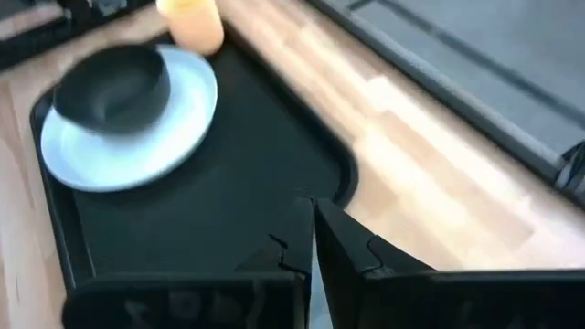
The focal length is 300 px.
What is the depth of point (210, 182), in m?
0.384
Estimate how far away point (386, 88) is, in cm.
43.1
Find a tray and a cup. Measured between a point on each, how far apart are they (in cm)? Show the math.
Tray: pixel (186, 224), depth ≈ 35.9 cm
Cup: pixel (192, 15), depth ≈ 44.0 cm
Offset across the image ≈ 29.6 cm
Depth offset = 44.0 - 35.9 = 8.1 cm
Distance = √(offset across the image² + depth offset²) = √(29.6² + 8.1²) = 30.7 cm
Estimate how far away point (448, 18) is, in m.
1.614
